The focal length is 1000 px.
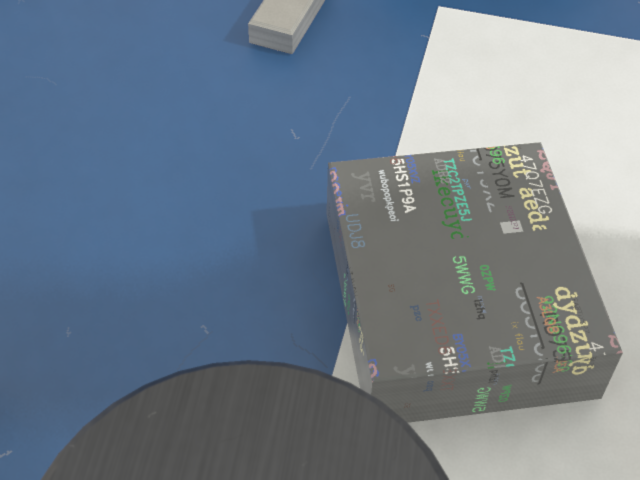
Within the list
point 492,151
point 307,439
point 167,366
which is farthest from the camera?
point 492,151

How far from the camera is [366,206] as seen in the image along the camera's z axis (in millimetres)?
315

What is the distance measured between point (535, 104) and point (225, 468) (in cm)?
26.9

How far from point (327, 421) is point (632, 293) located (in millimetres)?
203

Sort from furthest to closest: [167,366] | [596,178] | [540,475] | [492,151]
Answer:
[596,178] → [492,151] → [167,366] → [540,475]

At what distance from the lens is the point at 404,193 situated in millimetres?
319

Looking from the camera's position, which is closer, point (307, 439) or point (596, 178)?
point (307, 439)

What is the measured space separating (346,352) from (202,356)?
4.5cm

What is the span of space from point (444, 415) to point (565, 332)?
0.04 meters

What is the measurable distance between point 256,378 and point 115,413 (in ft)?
0.07

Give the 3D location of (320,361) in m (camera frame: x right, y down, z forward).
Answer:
(0.000, 0.038, 0.313)

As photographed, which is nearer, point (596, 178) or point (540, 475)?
point (540, 475)

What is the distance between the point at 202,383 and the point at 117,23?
0.28 meters

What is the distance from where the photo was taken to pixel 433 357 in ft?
0.92

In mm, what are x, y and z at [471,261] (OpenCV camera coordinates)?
(46, 6, 302)

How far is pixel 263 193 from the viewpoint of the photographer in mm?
356

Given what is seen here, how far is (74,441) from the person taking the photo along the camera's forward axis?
0.502 feet

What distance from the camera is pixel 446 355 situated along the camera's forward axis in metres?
0.28

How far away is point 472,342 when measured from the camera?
0.932 feet

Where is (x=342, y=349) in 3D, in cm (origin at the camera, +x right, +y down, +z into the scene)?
(0.7, 3.4, 31.5)

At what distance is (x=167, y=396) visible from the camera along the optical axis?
0.16 m

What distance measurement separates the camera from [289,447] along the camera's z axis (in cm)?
15.2

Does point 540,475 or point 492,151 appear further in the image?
point 492,151
